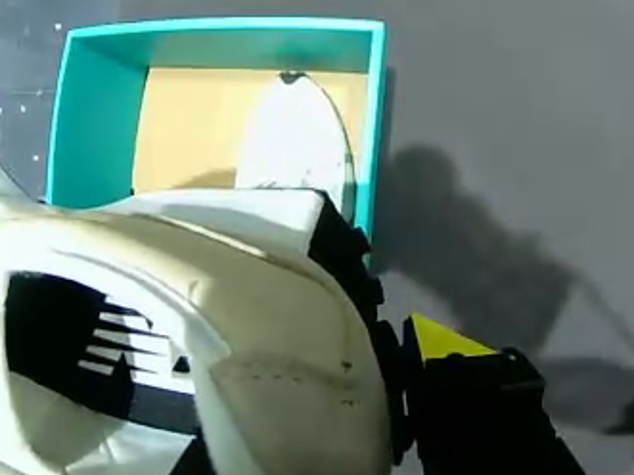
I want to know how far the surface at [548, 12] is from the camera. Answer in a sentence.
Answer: The distance between the lens and the surface at [548, 12] is 34.7 cm.
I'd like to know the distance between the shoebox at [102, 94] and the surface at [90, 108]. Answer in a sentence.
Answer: distance from the shoebox at [102, 94] to the surface at [90, 108] is roughly 2.2 cm
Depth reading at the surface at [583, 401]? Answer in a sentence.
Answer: The estimated depth of the surface at [583, 401] from the camera is 41.0 cm.
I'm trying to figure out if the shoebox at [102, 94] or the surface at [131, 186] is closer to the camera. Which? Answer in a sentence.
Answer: The nearer to the camera, of the shoebox at [102, 94] and the surface at [131, 186], is the shoebox at [102, 94].
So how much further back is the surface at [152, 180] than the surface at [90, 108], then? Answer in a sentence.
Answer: The extra depth of the surface at [152, 180] over the surface at [90, 108] is 8.9 cm.
